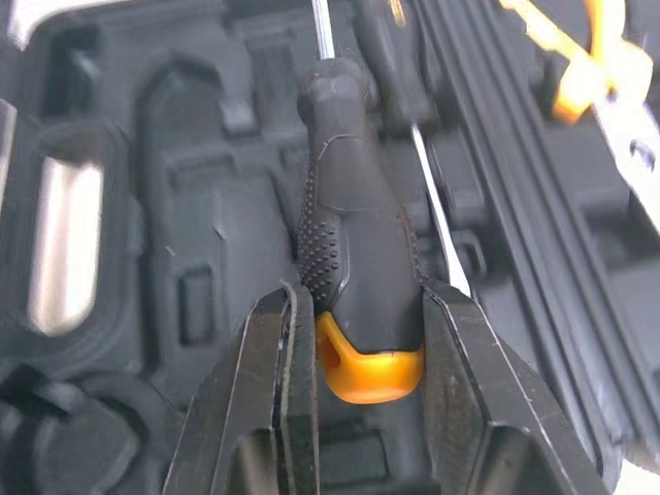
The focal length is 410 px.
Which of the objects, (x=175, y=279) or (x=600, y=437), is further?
(x=175, y=279)

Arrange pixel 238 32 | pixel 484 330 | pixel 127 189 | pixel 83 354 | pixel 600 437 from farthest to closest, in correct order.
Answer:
1. pixel 238 32
2. pixel 127 189
3. pixel 83 354
4. pixel 600 437
5. pixel 484 330

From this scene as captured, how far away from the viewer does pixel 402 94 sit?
160 mm

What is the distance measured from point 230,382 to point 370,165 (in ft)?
0.186

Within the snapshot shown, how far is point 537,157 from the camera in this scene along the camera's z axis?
142 millimetres

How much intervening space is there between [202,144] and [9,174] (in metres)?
0.076

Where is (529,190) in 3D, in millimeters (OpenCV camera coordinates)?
(68, -19, 139)

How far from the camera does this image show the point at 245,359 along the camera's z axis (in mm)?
66

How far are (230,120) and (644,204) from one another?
0.517 ft

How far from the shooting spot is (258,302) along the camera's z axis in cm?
8.1

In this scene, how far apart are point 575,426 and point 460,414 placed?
74mm

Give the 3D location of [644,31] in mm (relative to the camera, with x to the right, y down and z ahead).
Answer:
(123, -84, 158)

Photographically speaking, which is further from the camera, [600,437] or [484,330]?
[600,437]

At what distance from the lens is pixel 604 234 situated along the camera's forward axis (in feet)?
0.446

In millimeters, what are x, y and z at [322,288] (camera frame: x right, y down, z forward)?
(-2, 9, 87)

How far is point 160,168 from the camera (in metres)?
0.171

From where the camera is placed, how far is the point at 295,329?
72 millimetres

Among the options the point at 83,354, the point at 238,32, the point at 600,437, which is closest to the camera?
the point at 600,437

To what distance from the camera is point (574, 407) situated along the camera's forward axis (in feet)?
0.375

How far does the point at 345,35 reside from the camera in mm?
179

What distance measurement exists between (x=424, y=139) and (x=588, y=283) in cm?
7.6

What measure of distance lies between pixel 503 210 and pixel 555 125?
1.72 inches

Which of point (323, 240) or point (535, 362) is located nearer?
point (323, 240)
